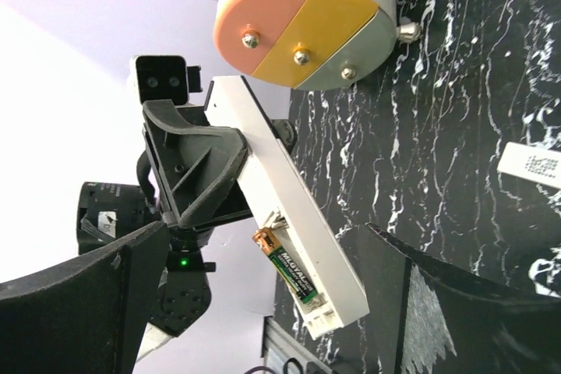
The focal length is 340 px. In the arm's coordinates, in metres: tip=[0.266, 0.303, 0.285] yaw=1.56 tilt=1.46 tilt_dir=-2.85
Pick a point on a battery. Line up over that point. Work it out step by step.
Battery: pixel (301, 286)
Spot straight below the gripper: (305, 234)
Offset right in the image ≈ -0.013 m
Offset up in the image ≈ -0.022 m
Image right, in the arm's axes = (cos(yaw), sin(yaw)) = (cos(1.56), sin(1.56)) = (0.011, 1.000)
Image up, in the arm's axes = (-sin(yaw), cos(yaw)) = (-1.000, 0.011)
Move = offset right × image right + offset up × image up = -0.013 × (0.011, 1.000) + (-0.022) × (-1.000, 0.011) = (0.022, -0.013) m
Goal = tip + move = (0.266, 0.303) + (0.022, -0.013) = (0.288, 0.290) m
Distance to move = √(0.022² + (-0.013)²) = 0.026 m
Lined up already (within 0.02 m)? 0.026 ≥ 0.02, so no
